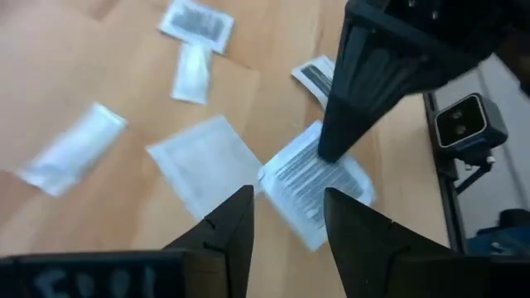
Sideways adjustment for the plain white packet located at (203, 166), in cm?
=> Roughly 5.3cm to the left for the plain white packet located at (203, 166).
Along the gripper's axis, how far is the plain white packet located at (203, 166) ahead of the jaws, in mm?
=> 67mm from the fingertips.
